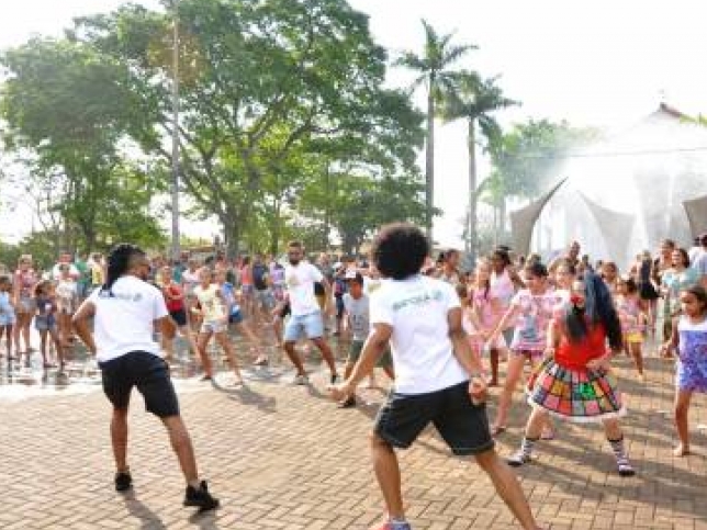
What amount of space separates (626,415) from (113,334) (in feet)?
17.5

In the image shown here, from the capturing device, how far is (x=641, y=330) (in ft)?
34.3

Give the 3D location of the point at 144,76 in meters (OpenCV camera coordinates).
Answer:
(-7.52, -6.79, 26.45)

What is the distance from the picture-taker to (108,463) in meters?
6.25

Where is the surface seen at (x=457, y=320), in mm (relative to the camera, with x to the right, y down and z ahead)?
(569, 308, 4084)

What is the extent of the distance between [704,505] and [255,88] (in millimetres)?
23135

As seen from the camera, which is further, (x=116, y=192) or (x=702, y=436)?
(x=116, y=192)

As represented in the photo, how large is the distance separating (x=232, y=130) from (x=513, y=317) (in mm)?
22863

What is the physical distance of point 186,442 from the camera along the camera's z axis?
5.08 metres

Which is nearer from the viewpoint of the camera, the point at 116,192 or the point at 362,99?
the point at 362,99

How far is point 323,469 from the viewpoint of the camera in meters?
5.99

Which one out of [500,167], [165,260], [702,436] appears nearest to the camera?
[702,436]

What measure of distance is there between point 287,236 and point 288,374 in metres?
44.9

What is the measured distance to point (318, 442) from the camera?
269 inches

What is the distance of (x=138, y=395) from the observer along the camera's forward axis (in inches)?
363

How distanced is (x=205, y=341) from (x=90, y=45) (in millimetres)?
19690

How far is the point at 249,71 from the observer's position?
84.1 feet

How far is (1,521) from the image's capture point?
4861 mm

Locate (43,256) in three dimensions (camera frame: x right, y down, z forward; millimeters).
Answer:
(-25731, -728, 60943)

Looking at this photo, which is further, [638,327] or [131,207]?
[131,207]

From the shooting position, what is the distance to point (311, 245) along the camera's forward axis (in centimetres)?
5713

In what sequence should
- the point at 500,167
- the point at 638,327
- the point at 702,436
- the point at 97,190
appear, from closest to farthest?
1. the point at 702,436
2. the point at 638,327
3. the point at 97,190
4. the point at 500,167

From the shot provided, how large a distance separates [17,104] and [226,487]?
23.2 m
